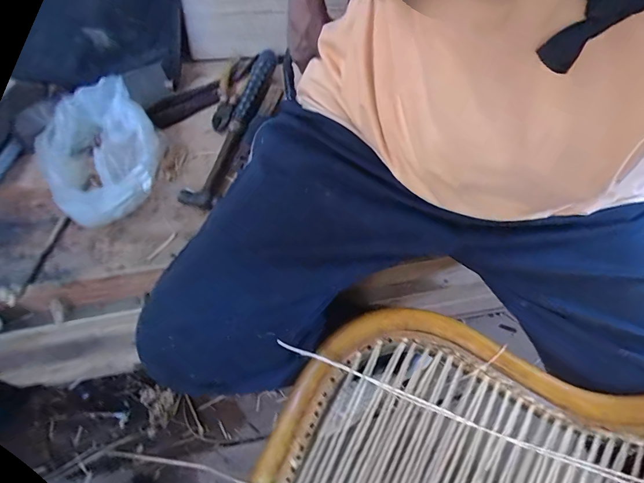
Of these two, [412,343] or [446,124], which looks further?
[412,343]

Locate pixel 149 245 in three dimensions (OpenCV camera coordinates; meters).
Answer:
(-0.196, 0.005, 0.418)

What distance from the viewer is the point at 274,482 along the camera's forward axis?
397mm

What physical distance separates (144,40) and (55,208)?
0.301m

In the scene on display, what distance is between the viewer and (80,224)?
1.367 ft

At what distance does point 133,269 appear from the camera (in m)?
0.406

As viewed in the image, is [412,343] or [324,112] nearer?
[324,112]

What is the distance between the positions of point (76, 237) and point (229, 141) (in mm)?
214

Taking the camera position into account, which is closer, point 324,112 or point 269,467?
point 324,112

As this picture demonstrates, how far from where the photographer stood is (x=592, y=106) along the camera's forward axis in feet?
0.758

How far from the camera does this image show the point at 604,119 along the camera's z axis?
0.232 m

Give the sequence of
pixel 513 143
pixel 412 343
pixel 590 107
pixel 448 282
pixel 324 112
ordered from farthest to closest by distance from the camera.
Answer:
pixel 448 282, pixel 412 343, pixel 324 112, pixel 513 143, pixel 590 107

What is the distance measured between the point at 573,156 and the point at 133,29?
24.58 inches

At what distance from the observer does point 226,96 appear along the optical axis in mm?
553

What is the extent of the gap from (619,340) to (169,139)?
0.577 meters

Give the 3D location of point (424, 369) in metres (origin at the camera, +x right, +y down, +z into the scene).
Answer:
(0.109, 0.135, 0.391)

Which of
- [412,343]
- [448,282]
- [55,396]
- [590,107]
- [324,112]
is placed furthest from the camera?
[55,396]

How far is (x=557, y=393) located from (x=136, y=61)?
2.148 feet

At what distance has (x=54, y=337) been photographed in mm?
453

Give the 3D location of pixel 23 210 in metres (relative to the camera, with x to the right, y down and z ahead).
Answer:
(-0.343, -0.036, 0.424)

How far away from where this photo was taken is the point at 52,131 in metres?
0.439

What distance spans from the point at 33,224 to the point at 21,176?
85 mm

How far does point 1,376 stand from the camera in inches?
18.10
